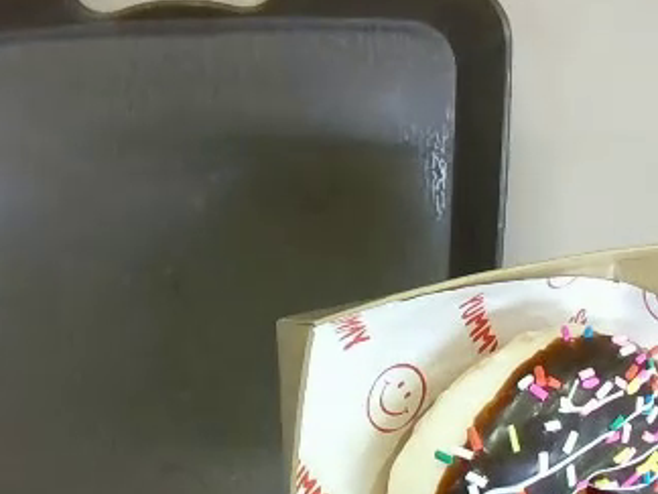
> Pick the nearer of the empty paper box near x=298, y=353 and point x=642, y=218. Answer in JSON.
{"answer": null}
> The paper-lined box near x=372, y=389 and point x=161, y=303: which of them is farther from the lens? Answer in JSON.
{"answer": "point x=161, y=303"}
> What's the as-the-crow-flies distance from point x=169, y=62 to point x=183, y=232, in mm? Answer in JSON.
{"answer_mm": 78}
